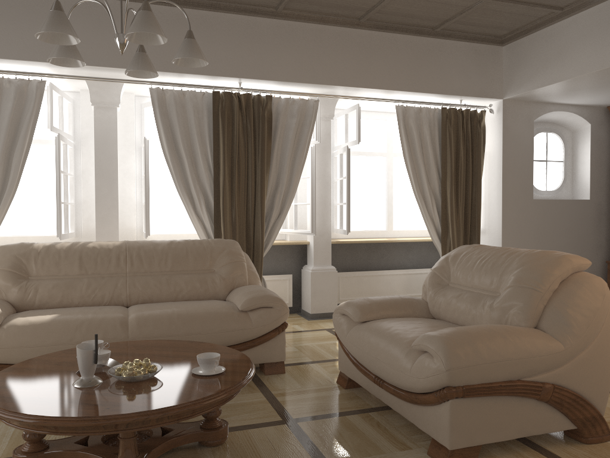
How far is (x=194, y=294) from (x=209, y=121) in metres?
1.70

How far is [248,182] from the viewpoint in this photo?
16.0 ft

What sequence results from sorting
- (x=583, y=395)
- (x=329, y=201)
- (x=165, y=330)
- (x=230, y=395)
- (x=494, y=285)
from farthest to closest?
1. (x=329, y=201)
2. (x=165, y=330)
3. (x=494, y=285)
4. (x=583, y=395)
5. (x=230, y=395)

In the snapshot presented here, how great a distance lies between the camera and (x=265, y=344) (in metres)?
3.60

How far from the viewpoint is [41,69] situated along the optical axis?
4378 millimetres

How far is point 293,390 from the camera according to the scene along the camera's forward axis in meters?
3.28

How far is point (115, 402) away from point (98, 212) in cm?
317

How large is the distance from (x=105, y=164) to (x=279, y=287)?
2141mm

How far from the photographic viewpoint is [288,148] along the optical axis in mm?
5006

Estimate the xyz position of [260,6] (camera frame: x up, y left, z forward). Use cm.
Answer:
(193, 39, 459)

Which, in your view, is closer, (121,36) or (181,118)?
(121,36)

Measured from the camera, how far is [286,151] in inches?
197

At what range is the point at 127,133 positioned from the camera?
5.24 meters

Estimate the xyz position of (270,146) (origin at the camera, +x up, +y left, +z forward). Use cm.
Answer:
(77, 32, 491)

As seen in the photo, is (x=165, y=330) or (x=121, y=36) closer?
(x=121, y=36)

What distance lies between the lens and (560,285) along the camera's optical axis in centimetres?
265

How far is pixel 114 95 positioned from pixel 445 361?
3899 millimetres

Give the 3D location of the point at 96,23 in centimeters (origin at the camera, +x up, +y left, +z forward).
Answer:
(167, 169, 429)

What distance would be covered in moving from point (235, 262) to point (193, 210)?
35.8 inches

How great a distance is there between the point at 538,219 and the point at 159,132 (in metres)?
4.08

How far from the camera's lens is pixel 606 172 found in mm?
6092

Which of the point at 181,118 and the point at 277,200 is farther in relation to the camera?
the point at 277,200

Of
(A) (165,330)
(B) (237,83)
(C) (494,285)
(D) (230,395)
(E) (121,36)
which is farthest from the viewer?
(B) (237,83)
